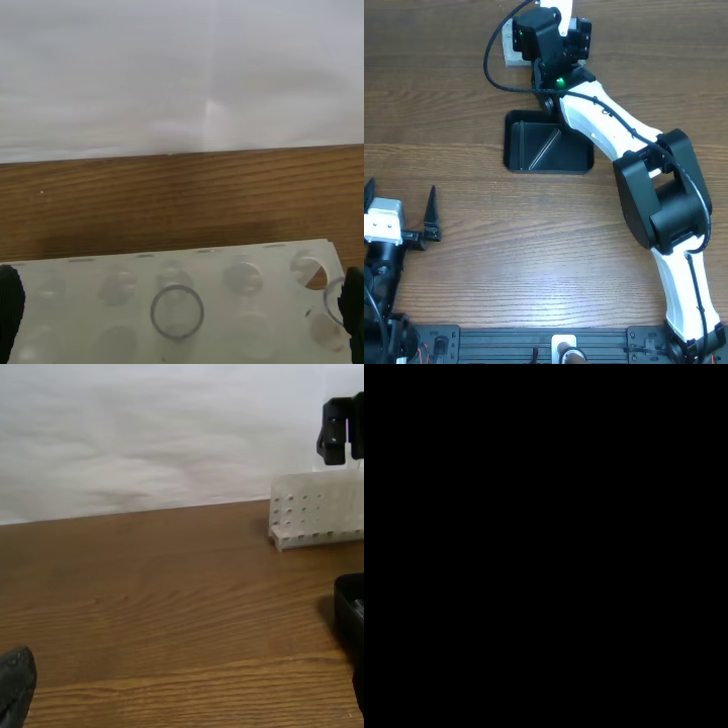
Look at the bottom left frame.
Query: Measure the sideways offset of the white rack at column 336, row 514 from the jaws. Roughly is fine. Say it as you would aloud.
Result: nineteen centimetres to the right
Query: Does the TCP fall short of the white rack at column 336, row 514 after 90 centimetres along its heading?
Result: no
